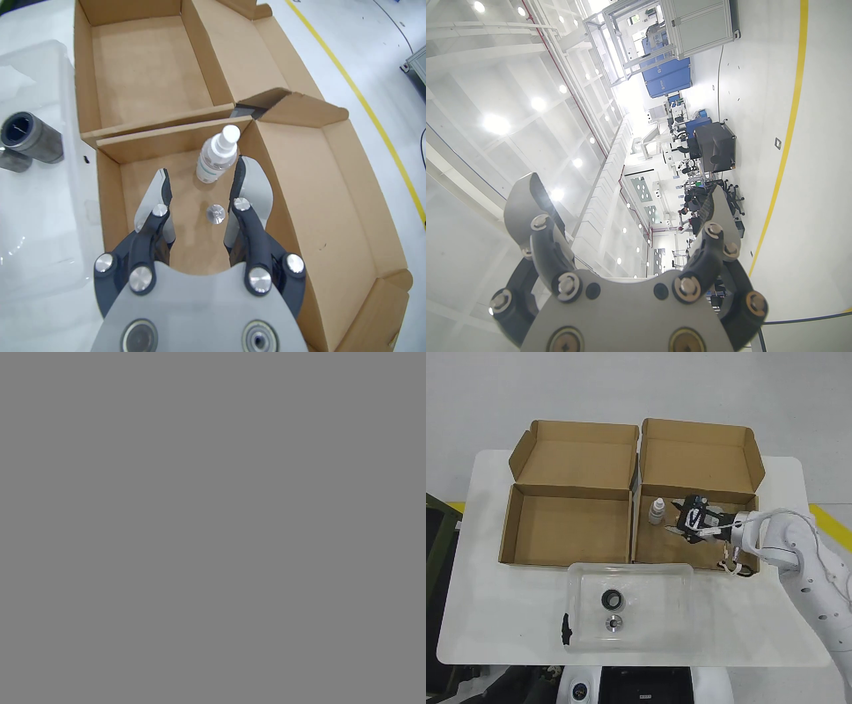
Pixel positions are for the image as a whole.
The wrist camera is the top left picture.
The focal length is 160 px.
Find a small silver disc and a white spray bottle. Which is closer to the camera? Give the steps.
Small silver disc: at (216, 213), depth: about 24.7 cm
White spray bottle: at (217, 155), depth: about 15.6 cm
Depths: 15.6 < 24.7
Closer to the camera: white spray bottle
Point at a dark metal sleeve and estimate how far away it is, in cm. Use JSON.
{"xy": [31, 137], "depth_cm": 18.6}
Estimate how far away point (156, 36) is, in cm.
33.2
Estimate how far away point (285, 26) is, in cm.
137.3
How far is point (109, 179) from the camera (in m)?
0.209
